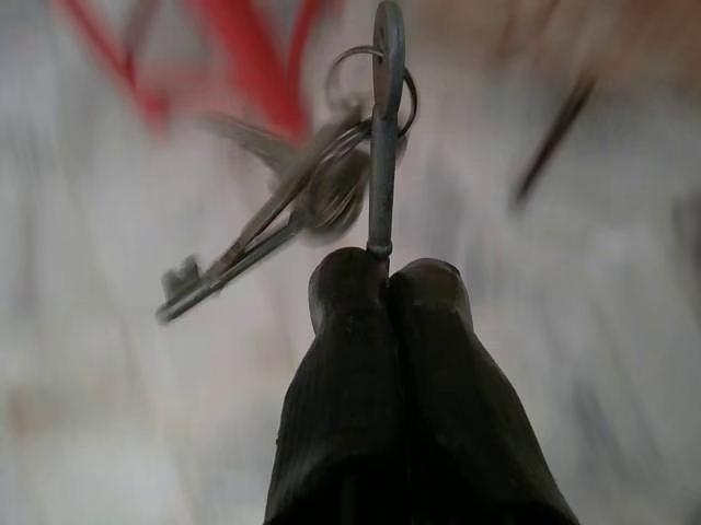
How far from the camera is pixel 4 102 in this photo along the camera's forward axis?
0.95 metres

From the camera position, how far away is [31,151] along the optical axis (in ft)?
2.98

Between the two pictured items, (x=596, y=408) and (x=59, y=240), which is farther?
(x=59, y=240)

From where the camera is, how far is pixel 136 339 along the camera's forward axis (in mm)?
775

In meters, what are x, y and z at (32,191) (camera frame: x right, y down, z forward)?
(-0.644, -0.137, 0.886)

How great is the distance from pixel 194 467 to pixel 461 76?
2.679 feet

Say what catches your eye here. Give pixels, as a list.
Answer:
- keys (278,219)

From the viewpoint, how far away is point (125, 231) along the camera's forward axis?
2.720 ft

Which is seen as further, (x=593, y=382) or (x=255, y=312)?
(x=255, y=312)

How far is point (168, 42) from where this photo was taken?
914mm

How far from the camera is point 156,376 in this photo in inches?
29.54

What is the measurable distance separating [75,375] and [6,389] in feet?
0.49

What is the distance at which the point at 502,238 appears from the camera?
0.71 metres

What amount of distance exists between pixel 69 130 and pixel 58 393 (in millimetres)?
516

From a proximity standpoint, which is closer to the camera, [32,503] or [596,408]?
[596,408]

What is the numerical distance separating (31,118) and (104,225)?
1.045 ft

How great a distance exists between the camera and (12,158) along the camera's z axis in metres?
0.91

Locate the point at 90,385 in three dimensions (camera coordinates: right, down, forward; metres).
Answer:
(-0.464, 0.220, 0.778)
